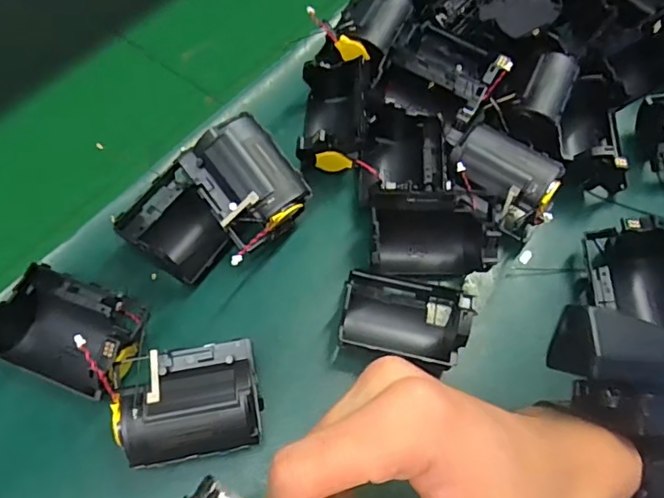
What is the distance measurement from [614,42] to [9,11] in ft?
1.722

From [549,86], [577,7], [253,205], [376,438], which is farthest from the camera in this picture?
[577,7]

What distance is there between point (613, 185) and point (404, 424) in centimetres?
27.7

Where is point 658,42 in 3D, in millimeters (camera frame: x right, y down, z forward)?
(242, -153, 394)

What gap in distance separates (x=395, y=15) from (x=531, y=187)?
16.4cm

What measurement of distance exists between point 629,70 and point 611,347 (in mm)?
288

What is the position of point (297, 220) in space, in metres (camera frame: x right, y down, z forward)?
(-0.023, -0.018, 0.349)

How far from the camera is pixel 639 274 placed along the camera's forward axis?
330 millimetres

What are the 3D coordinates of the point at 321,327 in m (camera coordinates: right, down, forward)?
(-0.006, 0.047, 0.318)

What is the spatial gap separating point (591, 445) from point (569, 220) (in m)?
0.190

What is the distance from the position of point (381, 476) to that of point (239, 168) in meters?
0.195

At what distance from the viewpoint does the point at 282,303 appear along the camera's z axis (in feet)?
1.067

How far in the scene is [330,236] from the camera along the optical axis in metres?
0.343

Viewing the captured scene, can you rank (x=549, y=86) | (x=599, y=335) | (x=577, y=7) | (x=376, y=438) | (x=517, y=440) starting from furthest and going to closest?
1. (x=577, y=7)
2. (x=549, y=86)
3. (x=599, y=335)
4. (x=517, y=440)
5. (x=376, y=438)

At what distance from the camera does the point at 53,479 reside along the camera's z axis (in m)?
0.273

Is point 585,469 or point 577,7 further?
point 577,7

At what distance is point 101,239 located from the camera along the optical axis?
0.324 meters

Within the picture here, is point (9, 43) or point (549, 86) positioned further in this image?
point (9, 43)

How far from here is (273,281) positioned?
1.088 feet

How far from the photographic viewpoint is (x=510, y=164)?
32.9 cm

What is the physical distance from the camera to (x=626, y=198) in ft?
1.197

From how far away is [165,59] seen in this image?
1.383ft

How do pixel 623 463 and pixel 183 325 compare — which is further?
pixel 183 325
